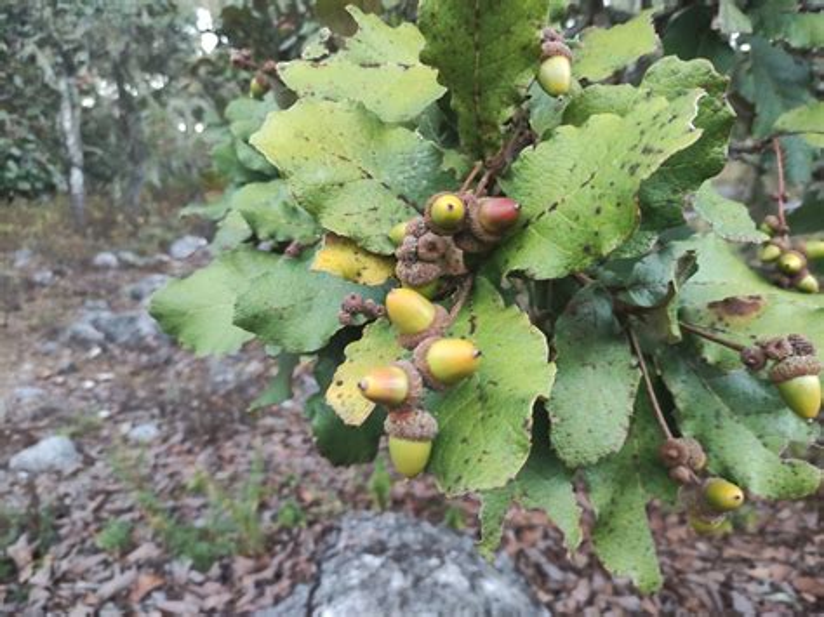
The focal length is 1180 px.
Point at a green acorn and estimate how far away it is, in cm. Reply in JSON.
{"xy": [411, 440], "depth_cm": 37.2}
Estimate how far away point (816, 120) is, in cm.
52.0
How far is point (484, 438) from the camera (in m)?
0.361
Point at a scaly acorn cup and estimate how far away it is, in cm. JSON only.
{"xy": [445, 360], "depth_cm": 35.9}
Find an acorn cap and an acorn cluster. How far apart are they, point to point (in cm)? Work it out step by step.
Acorn cap: pixel (411, 424), depth ~ 37.0 cm
Acorn cluster: pixel (428, 318), depth ~ 37.4 cm
Difference in the image plane ~ 3.4 cm
Depth difference = 37.4 - 37.0 = 0.4 cm
Straight-line distance = sqrt(difference in the image plane**2 + depth difference**2) = sqrt(3.4**2 + 0.4**2) = 3.4 cm
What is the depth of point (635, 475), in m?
0.452
